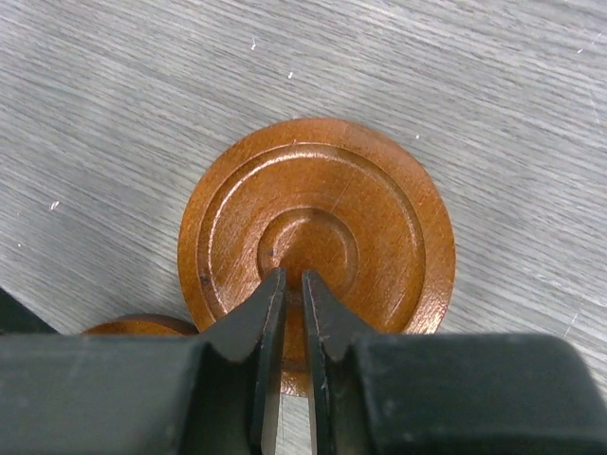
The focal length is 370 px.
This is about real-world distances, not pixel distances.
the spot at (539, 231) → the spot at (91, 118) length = 19.7 centimetres
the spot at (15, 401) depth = 3.1 centimetres
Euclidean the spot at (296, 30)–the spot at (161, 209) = 9.6 centimetres
